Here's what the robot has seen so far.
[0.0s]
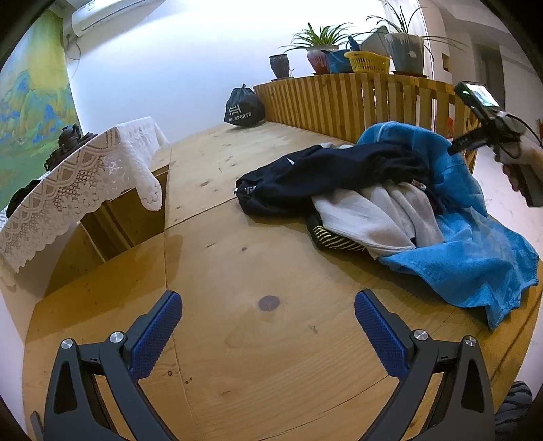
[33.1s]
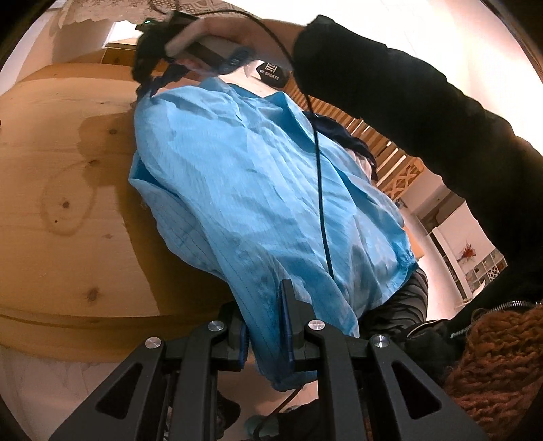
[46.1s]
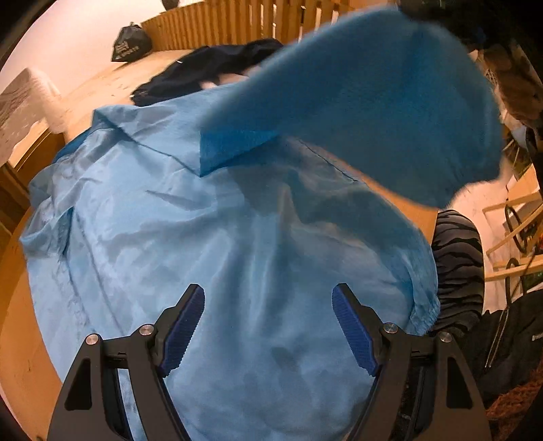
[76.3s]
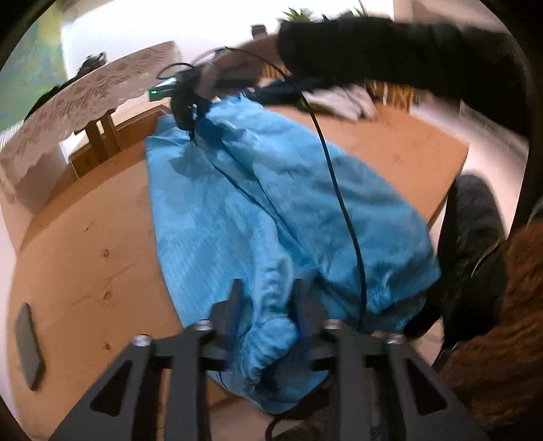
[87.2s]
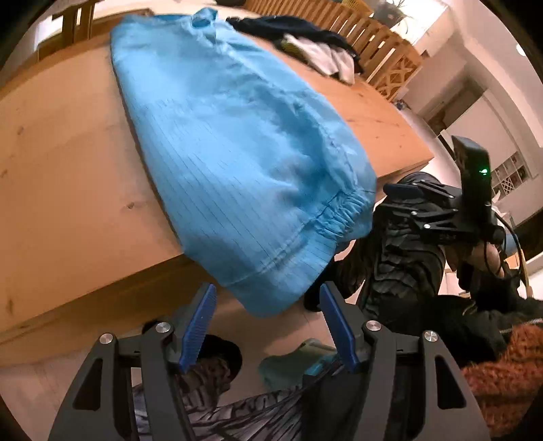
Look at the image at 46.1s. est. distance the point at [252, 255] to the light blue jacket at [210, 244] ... 0.046 m.
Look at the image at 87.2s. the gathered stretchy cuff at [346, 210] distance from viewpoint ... 0.153 m.
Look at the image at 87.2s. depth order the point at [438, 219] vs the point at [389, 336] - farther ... The point at [438, 219].
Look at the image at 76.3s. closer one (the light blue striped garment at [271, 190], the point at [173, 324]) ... The point at [173, 324].
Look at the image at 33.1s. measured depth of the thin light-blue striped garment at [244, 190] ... 0.207 m.
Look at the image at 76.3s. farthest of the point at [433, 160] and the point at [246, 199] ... The point at [433, 160].
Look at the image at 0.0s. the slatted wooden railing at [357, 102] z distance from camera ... 0.562 m.
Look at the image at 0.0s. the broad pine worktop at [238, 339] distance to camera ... 0.244 m.
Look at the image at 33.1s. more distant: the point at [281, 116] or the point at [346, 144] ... The point at [346, 144].
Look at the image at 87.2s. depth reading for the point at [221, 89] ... 0.186 m.
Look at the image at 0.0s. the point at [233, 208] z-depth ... 0.490 m.
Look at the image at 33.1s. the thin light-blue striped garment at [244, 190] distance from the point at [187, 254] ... 0.097 m.
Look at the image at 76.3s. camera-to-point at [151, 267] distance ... 0.219 m.
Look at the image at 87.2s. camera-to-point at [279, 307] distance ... 0.134 m.
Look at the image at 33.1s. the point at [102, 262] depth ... 0.121 m.
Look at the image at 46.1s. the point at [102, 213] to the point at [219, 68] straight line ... 0.326 m.
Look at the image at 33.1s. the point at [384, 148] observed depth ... 0.813 m.
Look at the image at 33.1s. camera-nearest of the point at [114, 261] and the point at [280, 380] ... The point at [280, 380].
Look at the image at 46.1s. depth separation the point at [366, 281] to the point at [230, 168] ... 0.059 m.
